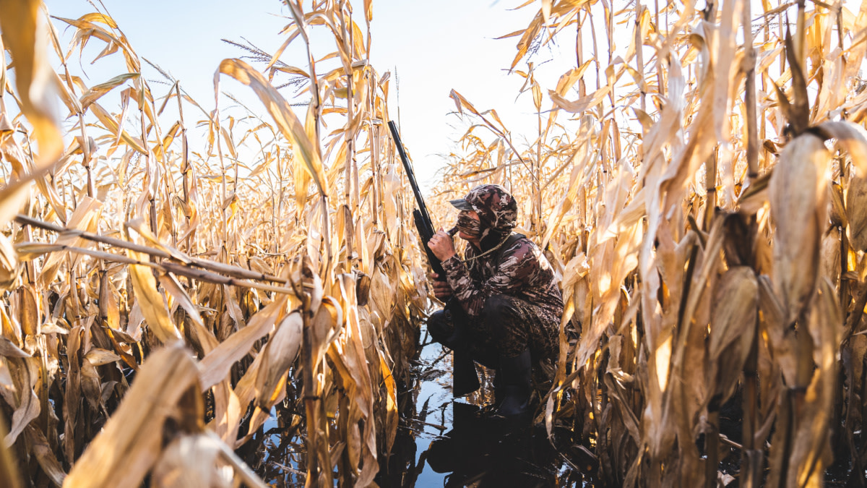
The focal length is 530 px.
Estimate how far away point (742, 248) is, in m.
0.962
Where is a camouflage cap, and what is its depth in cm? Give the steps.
Location: (491, 207)
Edge pixels: (467, 194), (516, 220)
Span in the image = sqrt((516 - 467)^2 + (220 - 194)^2) = 55 px
Actual span ≈ 23.8 cm
Depth = focal length * actual span / span in the image = 530 * 23.8 / 55 = 229.3 cm
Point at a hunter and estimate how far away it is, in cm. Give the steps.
Location: (497, 301)
Edge pixels: (474, 189), (521, 418)
Span in the image = sqrt((521 - 474)^2 + (418 - 189)^2) = 234 px
Actual span ≈ 97.2 cm
Depth = focal length * actual span / span in the image = 530 * 97.2 / 234 = 220.2 cm
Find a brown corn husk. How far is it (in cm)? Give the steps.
Location: (798, 220)
Edge pixels: (790, 323), (805, 134)
Span in the image = sqrt((805 - 790)^2 + (323 - 134)^2) = 190 px
Actual span ≈ 30.8 cm
Depth = focal length * actual span / span in the image = 530 * 30.8 / 190 = 85.9 cm
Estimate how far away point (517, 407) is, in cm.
200.8
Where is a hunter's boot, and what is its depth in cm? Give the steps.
Location: (515, 385)
Edge pixels: (512, 419), (522, 350)
Span in the image = sqrt((522 - 512)^2 + (419 - 350)^2) = 70 px
Actual span ≈ 27.3 cm
Depth = focal length * actual span / span in the image = 530 * 27.3 / 70 = 206.7 cm
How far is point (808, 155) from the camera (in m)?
0.860
